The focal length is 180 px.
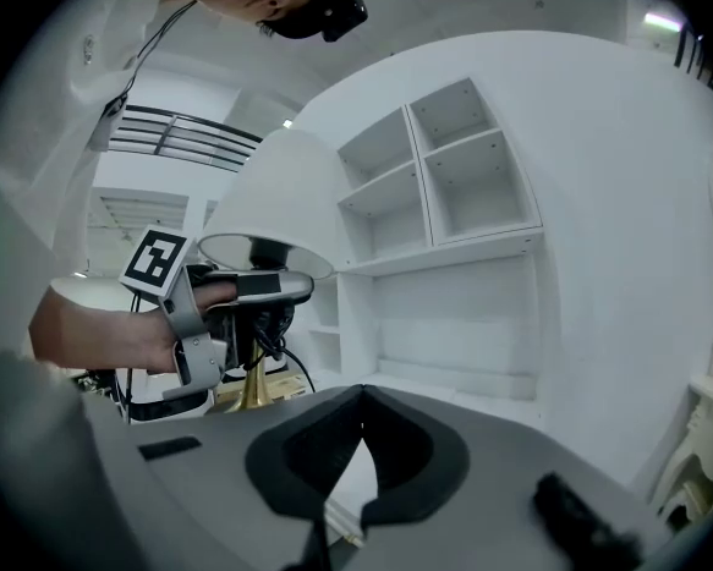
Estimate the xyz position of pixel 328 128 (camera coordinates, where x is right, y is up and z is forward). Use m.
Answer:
(-0.257, 1.399, 1.376)

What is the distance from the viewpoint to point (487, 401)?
494 mm

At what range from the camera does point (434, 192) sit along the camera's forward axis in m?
0.546

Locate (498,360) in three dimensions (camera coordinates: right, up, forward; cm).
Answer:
(52.0, -27.0, 54.6)

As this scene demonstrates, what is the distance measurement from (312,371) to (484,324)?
34.03 inches

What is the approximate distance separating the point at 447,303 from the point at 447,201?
1.360ft

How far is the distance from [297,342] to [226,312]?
1.437m

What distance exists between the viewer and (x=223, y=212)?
0.149 meters

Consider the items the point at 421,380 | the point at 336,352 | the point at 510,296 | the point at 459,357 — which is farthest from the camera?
the point at 336,352

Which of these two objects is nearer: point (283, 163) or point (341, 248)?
point (283, 163)

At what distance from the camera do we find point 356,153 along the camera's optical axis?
877mm

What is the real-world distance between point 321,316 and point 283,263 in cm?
85.1

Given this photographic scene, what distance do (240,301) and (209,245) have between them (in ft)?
0.291

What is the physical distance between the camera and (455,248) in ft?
1.590

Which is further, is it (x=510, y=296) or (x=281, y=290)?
(x=510, y=296)

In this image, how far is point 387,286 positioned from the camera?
0.911 metres

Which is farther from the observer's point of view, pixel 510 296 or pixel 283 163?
pixel 510 296

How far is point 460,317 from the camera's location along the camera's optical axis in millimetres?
663

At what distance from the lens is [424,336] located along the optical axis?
2.497 feet

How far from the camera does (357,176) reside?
95.8cm

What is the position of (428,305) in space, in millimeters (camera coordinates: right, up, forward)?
(310, -83, 759)

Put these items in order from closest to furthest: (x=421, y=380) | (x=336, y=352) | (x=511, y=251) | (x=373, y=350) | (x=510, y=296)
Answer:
(x=511, y=251)
(x=510, y=296)
(x=421, y=380)
(x=373, y=350)
(x=336, y=352)

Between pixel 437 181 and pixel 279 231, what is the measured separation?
2.174ft
